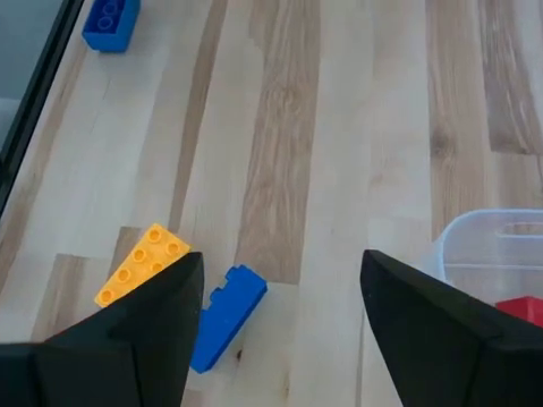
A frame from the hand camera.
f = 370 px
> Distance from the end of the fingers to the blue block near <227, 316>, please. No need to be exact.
~12 cm
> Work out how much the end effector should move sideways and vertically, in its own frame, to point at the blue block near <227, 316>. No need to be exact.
2 cm left, 8 cm down
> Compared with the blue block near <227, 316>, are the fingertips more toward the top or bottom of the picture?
top
